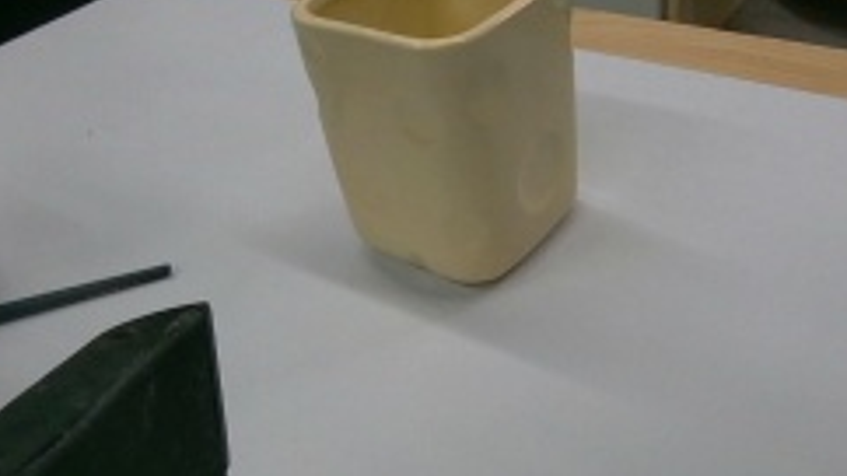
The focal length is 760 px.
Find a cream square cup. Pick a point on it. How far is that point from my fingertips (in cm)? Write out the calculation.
Where the fingertips would meet: at (566, 327), depth ≈ 11.2 cm
Cream square cup: at (467, 176), depth ≈ 26.8 cm
Ahead = object depth − fingertip depth = 26.8 − 11.2 = 15.6 cm
Right of the fingertips ≈ -2.2 cm
Down from the fingertips ≈ -4.4 cm
Total distance = √(ahead² + right² + down²) = √(15.6² + (-2.2)² + (-4.4)²) = 16.4 cm
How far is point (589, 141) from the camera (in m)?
0.384
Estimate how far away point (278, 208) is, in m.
0.369
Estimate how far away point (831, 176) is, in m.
0.342
